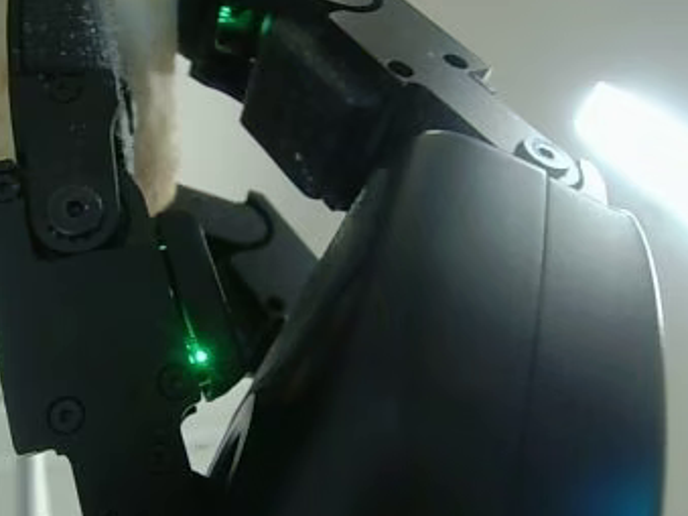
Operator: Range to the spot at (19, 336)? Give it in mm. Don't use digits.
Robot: Sixty-seven millimetres.
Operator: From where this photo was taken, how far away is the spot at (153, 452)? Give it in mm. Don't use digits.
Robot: Sixty-nine millimetres.
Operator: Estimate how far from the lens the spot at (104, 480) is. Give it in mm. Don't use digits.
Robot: Sixty-seven millimetres.
